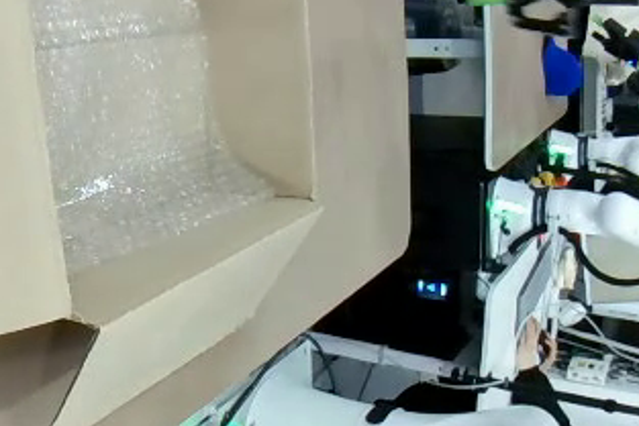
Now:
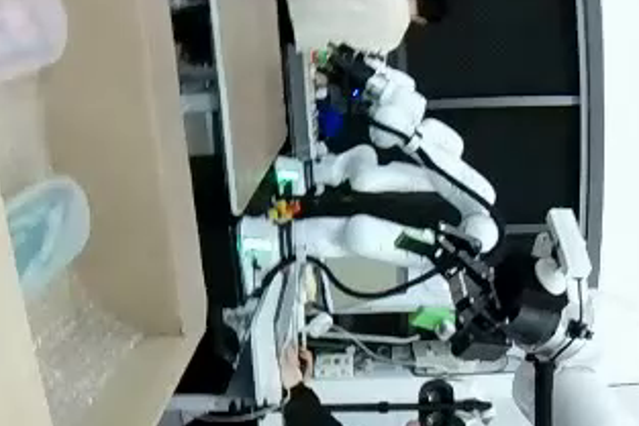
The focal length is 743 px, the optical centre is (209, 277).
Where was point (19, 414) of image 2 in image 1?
[13, 163]
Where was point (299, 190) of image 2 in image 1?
[570, 165]
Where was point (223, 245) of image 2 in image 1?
[475, 202]
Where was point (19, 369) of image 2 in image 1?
[20, 116]
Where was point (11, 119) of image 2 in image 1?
out of view
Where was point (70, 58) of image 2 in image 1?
out of view
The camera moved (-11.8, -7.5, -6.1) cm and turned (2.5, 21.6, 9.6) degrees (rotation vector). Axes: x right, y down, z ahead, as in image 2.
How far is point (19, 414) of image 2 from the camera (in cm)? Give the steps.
Match in image 1: (13, 163)
Lens distortion: too large to triangulate
Depth ≈ 32.5 cm
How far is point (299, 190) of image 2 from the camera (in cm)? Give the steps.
Match in image 1: (570, 165)
Lens distortion: too large to triangulate
Depth ≈ 274.0 cm
